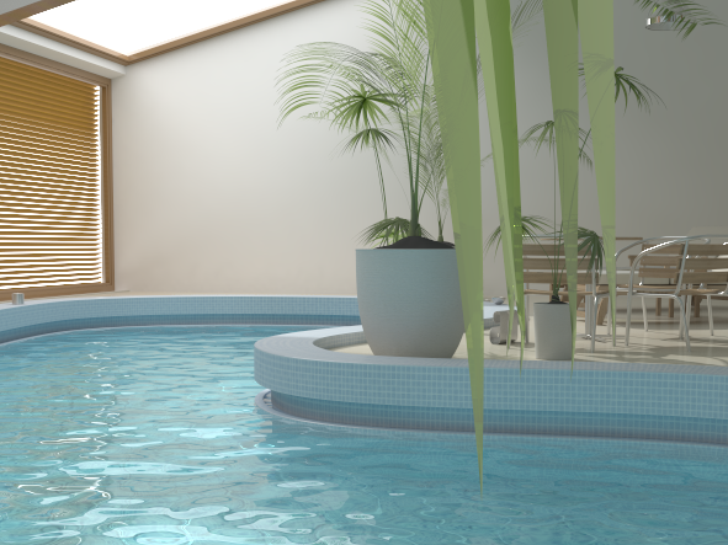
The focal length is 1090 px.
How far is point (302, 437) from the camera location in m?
5.22

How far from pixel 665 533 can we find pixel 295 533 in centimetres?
119

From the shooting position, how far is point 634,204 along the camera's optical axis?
13.9 meters

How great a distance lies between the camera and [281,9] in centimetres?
1479

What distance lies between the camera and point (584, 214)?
1408 centimetres

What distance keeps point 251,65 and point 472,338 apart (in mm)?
15161

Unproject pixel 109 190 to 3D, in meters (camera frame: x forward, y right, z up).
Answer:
(15.45, -3.61, 1.17)

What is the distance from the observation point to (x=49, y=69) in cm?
1386

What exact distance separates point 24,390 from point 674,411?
4013 mm

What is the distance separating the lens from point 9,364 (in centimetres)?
834

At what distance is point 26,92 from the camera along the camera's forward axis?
13731 millimetres

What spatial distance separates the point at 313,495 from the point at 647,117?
429 inches

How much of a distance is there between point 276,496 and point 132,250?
11969mm

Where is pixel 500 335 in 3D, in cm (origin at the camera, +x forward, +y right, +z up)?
(735, 92, -42)

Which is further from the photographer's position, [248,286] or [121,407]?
[248,286]

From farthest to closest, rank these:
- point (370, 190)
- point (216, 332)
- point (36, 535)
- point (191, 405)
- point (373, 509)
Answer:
1. point (370, 190)
2. point (216, 332)
3. point (191, 405)
4. point (373, 509)
5. point (36, 535)

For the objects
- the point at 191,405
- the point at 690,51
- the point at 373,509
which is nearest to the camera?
the point at 373,509

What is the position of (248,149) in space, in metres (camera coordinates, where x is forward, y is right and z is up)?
(15.08, -1.59, 1.69)

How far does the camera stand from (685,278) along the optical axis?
7034mm

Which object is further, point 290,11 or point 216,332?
point 290,11

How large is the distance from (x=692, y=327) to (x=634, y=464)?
4.55m

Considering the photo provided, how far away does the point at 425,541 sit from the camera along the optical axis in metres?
3.38

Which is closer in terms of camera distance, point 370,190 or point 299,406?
point 299,406
